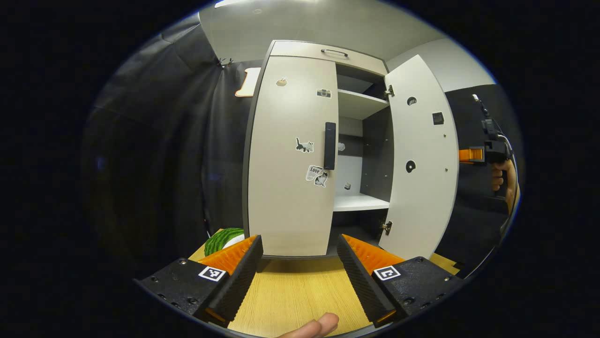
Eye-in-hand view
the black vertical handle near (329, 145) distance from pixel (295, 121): 12.2 centimetres
